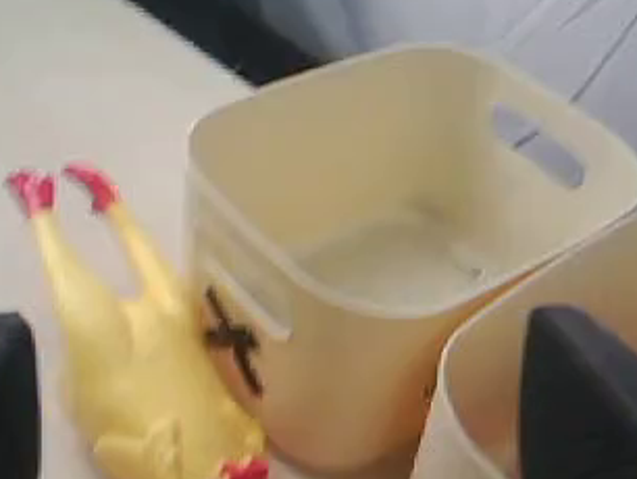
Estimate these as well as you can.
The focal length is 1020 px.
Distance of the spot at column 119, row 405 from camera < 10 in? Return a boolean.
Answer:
False
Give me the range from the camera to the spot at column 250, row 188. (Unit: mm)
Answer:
The z-distance from the camera to the spot at column 250, row 188 is 623 mm.
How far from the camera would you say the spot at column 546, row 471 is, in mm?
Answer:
The spot at column 546, row 471 has a depth from the camera of 115 mm.
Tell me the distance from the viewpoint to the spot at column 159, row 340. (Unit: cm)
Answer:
The spot at column 159, row 340 appears at a camera distance of 52.2 cm.
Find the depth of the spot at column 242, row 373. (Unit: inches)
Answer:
Looking through the camera, the spot at column 242, row 373 is about 22.1 in away.
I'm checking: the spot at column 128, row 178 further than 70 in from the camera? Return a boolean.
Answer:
False
